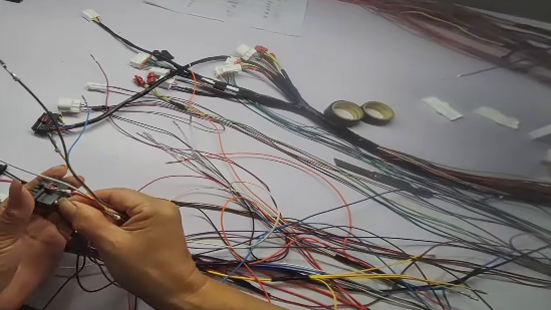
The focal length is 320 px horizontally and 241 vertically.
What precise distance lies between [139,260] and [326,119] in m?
0.35

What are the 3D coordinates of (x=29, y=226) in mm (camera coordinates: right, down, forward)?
(-200, 83, 220)

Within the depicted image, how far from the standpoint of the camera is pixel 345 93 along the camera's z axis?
516 mm

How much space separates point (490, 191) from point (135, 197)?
0.45 meters

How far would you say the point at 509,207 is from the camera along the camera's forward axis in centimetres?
51.1

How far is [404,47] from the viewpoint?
0.65 m

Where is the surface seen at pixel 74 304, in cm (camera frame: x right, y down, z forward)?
(-16.5, 17.1, 23.8)

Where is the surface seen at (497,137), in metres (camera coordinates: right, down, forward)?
(0.290, -0.036, 0.583)

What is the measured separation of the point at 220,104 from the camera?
429mm

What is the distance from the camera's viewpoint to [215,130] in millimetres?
400

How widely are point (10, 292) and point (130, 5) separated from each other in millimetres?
592

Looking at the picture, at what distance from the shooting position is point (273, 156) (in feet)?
1.34

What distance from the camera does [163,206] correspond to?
0.21m

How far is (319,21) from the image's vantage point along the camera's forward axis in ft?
2.08

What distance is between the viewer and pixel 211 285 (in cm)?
21.8
